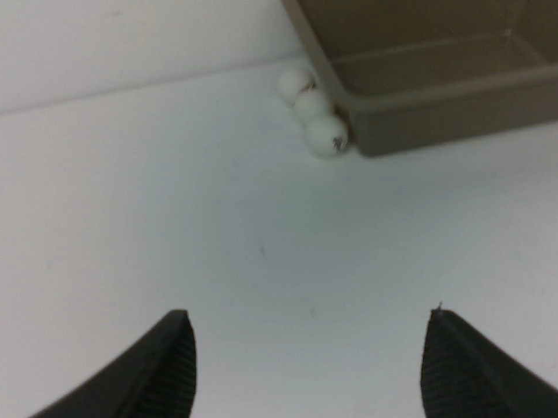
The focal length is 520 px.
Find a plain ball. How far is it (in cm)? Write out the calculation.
Position in the image: (327, 137)
Opposite edges: (326, 115), (326, 157)
Apparent size = 157 - 115 = 42 px
Physical size ~ 3.9 cm
Depth = focal length * physical size / apparent size = 520 * 3.9 / 42 = 48.3 cm
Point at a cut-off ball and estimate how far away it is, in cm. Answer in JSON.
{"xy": [296, 82], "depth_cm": 52.3}
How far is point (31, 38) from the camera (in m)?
0.490
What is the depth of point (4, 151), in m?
0.506
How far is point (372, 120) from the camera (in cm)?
41.1
